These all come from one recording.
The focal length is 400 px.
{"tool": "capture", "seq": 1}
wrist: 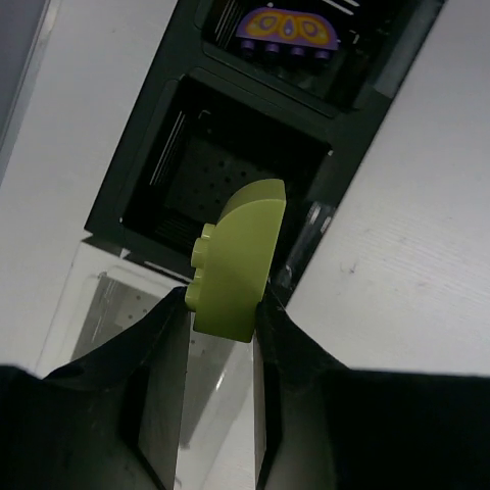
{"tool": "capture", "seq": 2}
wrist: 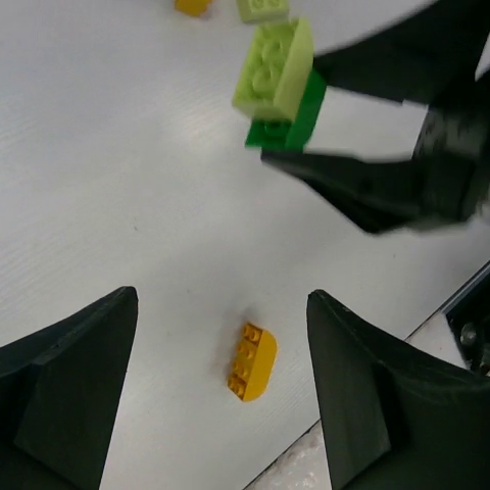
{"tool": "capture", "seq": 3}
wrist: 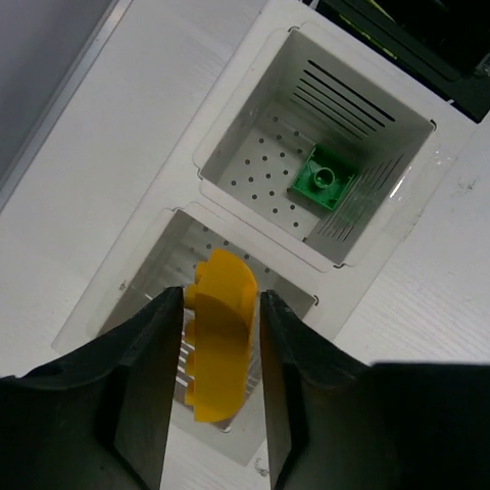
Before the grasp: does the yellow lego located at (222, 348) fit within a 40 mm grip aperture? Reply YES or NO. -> YES
